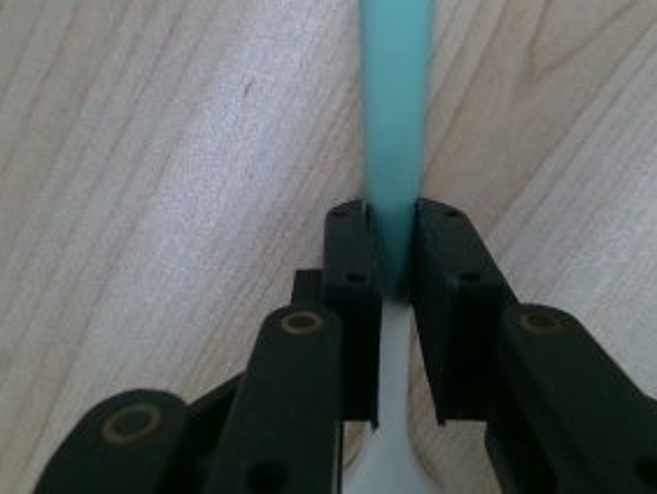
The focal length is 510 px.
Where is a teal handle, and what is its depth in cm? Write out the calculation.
Location: (397, 99)
Endpoints: (364, 115), (425, 115)
Size in the image = 425 − 364 = 61 px
Physical size ≈ 1.0 cm
Depth = focal length × physical size / size in the image = 510 × 1.0 / 61 = 8.4 cm
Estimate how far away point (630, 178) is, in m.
0.11
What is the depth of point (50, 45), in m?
0.10
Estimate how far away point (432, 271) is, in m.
0.08
